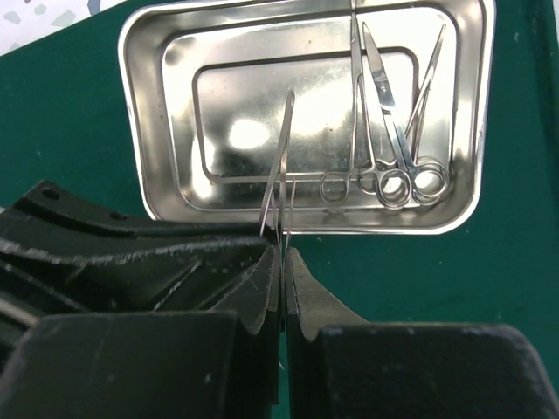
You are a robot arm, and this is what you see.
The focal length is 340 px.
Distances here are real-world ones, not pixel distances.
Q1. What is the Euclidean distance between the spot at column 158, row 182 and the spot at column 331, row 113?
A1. roughly 15 centimeters

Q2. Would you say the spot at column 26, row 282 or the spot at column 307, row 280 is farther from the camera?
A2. the spot at column 26, row 282

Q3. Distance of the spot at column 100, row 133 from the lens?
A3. roughly 30 centimeters

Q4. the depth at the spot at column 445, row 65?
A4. roughly 24 centimeters

